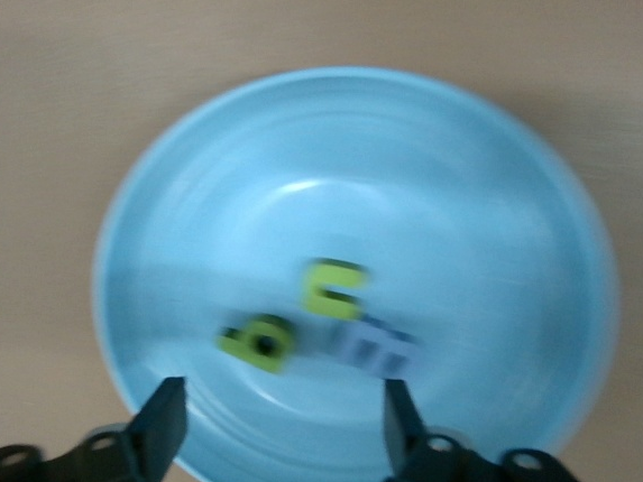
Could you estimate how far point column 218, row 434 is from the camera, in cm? 20.2 cm
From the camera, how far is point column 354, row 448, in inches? 8.1 in
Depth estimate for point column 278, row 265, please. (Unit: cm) 18.6 cm
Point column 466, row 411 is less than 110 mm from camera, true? no
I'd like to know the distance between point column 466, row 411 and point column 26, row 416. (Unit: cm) 22.6 cm
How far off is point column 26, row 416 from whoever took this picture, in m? 0.226 m
